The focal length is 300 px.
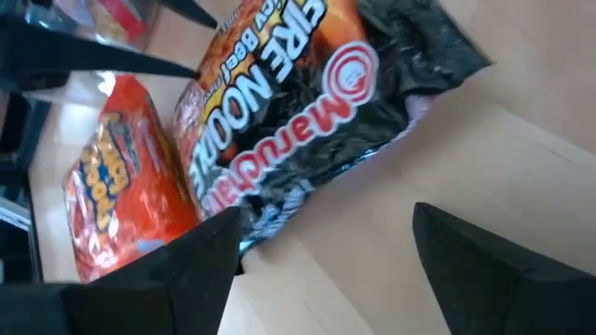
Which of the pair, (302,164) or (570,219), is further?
(302,164)

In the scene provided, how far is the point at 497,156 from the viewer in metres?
0.096

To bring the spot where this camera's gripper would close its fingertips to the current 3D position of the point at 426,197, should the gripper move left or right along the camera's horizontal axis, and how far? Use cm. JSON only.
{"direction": "right", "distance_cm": 3.6}

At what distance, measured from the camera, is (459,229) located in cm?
8.0

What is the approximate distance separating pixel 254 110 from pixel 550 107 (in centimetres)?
10.2

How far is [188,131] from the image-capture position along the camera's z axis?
0.534 ft

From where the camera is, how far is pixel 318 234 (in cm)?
13.5

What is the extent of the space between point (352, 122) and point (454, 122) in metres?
0.036

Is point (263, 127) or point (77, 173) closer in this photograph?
point (263, 127)

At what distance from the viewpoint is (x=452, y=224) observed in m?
0.083

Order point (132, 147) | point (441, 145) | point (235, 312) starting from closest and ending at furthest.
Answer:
point (441, 145) → point (235, 312) → point (132, 147)

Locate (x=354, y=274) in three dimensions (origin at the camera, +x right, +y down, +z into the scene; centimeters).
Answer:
(2.4, 4.3, 12.2)

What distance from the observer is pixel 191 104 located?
0.164m

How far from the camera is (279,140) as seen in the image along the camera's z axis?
0.122 m

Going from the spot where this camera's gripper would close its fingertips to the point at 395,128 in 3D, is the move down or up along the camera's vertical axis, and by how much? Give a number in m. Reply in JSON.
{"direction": "up", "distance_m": 0.031}

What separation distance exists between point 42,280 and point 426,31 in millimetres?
515

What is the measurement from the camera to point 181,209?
0.186 m

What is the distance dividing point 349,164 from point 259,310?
91 mm

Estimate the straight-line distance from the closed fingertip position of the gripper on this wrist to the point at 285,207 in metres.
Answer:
0.025

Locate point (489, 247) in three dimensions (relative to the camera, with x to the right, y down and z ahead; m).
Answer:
(0.045, 0.018, 0.069)

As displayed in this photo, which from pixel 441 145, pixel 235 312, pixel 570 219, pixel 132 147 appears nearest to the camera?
pixel 570 219

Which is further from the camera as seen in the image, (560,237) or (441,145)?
(441,145)

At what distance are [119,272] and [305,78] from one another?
86mm

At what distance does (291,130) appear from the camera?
118 mm

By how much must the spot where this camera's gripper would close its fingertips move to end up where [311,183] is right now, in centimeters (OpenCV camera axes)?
(-0.4, -1.2, 1.1)

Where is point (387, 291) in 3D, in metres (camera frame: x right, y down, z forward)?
(0.034, 0.046, 0.113)

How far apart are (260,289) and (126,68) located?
12.9 centimetres
